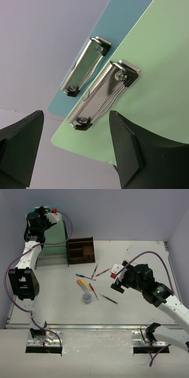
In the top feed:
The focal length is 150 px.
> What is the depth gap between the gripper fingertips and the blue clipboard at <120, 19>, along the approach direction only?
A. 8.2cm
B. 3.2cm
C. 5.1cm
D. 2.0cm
A
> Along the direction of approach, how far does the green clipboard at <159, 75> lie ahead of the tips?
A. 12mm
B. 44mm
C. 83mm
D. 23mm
D
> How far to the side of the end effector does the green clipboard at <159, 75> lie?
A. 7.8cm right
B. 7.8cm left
A
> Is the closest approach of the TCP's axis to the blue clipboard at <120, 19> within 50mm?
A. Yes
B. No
B
